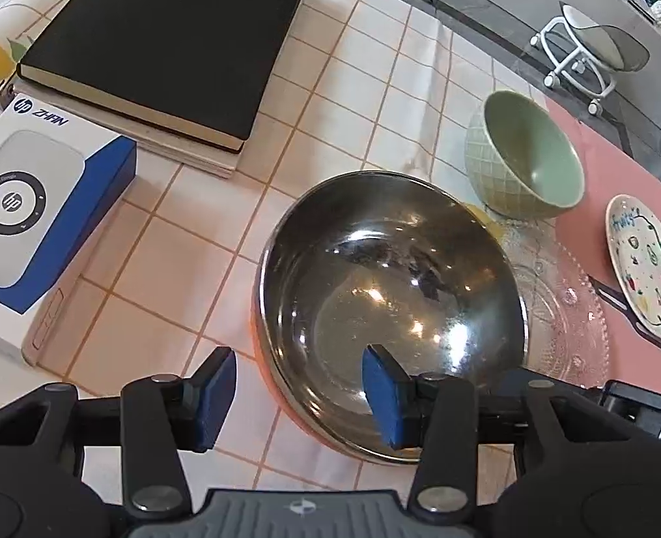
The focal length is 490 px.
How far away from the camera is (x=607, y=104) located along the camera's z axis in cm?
135.7

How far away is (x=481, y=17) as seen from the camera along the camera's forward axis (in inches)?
49.14

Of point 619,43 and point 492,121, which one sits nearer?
point 492,121

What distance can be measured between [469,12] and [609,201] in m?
1.077

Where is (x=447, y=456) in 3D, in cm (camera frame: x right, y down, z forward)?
(1.9, 3.0, 7.3)

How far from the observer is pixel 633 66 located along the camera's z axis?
1.120 m

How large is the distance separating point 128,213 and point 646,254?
43.8 centimetres

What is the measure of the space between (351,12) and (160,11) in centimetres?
17.7

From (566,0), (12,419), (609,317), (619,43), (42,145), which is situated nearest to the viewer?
(12,419)

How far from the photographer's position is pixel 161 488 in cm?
6.2

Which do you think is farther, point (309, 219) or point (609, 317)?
point (609, 317)

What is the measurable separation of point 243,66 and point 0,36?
6.53 inches

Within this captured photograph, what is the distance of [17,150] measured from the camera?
0.187 m

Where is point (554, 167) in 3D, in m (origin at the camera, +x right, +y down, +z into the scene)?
(0.169, -0.073, 0.330)

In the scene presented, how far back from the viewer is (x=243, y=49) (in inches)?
10.68

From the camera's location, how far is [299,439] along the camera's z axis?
0.221 m

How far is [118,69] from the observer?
0.753 ft

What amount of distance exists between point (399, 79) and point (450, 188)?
99 mm

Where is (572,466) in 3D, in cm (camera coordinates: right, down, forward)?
(3.8, 3.1, 6.5)

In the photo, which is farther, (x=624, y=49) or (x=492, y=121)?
(x=624, y=49)

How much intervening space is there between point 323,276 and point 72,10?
221 millimetres

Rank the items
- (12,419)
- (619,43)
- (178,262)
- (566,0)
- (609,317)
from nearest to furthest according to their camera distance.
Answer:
(12,419), (178,262), (609,317), (619,43), (566,0)

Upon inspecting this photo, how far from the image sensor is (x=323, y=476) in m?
0.218
